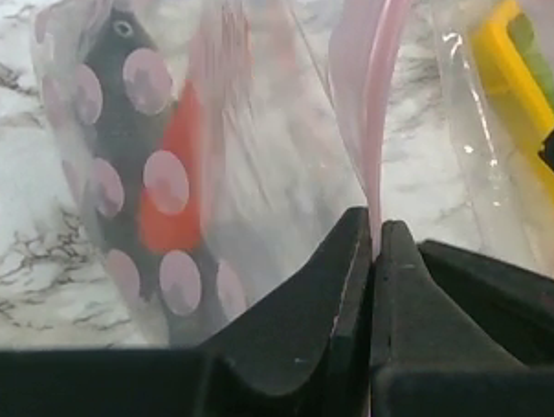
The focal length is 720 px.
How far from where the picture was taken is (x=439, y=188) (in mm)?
480

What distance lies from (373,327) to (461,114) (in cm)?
42.0

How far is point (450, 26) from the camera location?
18.89 inches

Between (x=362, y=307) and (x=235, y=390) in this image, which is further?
(x=362, y=307)

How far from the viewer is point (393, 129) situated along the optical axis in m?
0.469

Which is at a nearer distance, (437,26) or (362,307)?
(362,307)

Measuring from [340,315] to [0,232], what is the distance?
1.098ft

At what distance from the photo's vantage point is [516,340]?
12.6cm

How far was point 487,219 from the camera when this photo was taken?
49.3 centimetres

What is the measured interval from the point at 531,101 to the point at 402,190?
10.2 centimetres

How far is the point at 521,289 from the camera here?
126 mm

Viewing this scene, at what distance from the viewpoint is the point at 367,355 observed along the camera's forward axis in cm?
9.4

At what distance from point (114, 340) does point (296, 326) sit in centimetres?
34.0

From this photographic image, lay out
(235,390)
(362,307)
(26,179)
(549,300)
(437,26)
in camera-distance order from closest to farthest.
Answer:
(235,390) < (362,307) < (549,300) < (26,179) < (437,26)

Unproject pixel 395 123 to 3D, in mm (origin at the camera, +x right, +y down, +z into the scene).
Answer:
(78, -56, 469)

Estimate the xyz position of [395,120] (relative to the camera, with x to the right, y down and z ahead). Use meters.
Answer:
(0.078, -0.058, 0.469)

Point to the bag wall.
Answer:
[178,193]

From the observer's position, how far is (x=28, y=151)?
1.304ft
